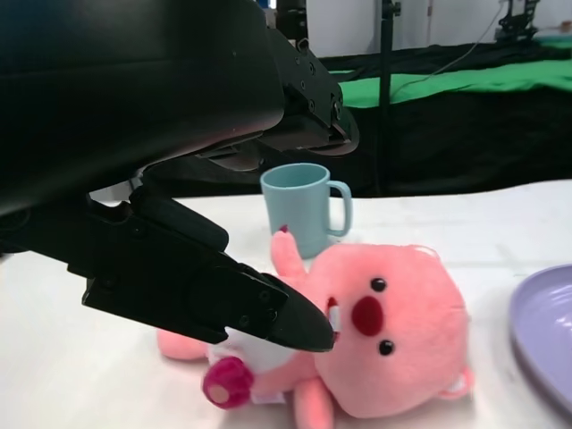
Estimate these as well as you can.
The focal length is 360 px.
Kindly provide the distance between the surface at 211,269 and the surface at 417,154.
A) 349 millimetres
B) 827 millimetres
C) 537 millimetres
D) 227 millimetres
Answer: B) 827 millimetres
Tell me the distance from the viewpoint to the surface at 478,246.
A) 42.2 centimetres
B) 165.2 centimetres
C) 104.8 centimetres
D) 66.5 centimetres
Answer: A) 42.2 centimetres
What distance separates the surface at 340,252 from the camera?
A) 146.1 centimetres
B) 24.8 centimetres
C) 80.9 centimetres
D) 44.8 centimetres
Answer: B) 24.8 centimetres
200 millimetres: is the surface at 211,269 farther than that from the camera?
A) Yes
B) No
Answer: B) No
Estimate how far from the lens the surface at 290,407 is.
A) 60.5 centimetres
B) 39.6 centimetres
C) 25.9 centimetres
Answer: C) 25.9 centimetres
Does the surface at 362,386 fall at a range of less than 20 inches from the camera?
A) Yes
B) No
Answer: A) Yes
